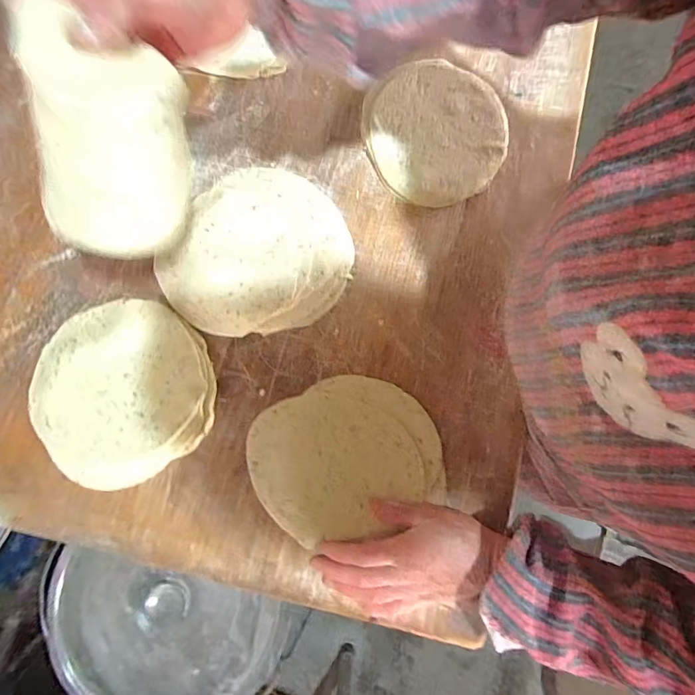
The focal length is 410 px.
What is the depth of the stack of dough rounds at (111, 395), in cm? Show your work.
Edges: (118, 299), (118, 490)
Actual size ~ 18.4 cm
Apparent size = 490 - 299 = 191 px
Distance = focal length * actual size / apparent size = 410 * 18.4 / 191 = 39.5 cm
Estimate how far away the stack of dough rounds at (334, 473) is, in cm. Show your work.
Edges: (258, 499), (430, 416)
Actual size ~ 18.4 cm
Apparent size = sqrt((430 - 258)**2 + (499 - 416)**2) = 191 px
Distance = focal length * actual size / apparent size = 410 * 18.4 / 191 = 39.5 cm
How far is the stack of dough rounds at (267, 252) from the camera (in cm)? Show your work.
Edges: (154, 258), (355, 258)
Actual size ~ 20.4 cm
Apparent size = 355 - 154 = 201 px
Distance = focal length * actual size / apparent size = 410 * 20.4 / 201 = 41.6 cm
